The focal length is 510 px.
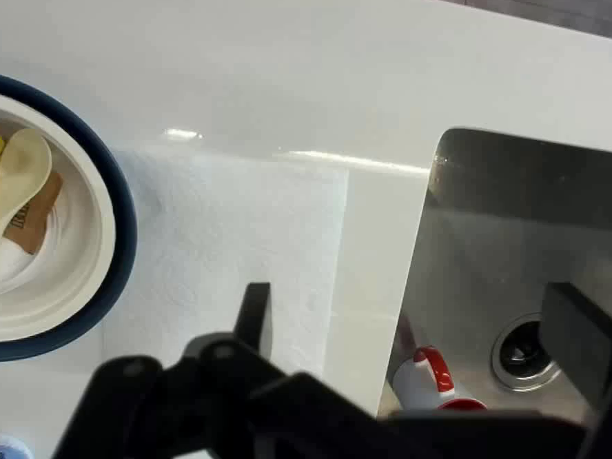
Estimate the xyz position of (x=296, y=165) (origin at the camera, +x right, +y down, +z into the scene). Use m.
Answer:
(-0.007, -0.049, 0.381)

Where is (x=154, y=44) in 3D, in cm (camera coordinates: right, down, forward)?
(-10.2, -12.5, 34.5)

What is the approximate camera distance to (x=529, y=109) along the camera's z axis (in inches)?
15.75

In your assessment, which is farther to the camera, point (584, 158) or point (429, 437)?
point (584, 158)

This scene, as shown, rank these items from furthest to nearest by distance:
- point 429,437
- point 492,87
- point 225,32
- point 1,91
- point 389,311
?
point 389,311, point 492,87, point 225,32, point 1,91, point 429,437

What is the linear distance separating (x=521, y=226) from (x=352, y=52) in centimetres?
26.5

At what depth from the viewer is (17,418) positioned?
40.5cm

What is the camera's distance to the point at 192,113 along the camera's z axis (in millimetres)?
360

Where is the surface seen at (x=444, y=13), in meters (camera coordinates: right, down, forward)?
(0.101, -0.157, 0.369)

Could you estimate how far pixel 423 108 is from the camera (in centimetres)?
38.6

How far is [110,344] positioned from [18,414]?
0.095 metres

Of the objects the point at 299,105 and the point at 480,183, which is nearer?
the point at 299,105

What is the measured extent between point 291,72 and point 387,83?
0.238 ft

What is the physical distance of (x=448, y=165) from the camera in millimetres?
419

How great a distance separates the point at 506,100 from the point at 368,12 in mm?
129

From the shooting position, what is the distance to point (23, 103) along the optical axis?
29.7cm

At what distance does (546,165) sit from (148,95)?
34.4 cm

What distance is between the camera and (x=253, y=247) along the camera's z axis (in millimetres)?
393

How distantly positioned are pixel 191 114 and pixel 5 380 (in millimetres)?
253

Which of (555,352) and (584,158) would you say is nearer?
(555,352)

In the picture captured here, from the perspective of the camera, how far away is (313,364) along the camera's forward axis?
1.419 feet

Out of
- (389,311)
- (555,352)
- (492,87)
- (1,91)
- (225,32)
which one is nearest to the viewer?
(555,352)

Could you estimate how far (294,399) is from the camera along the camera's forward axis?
3.60 inches
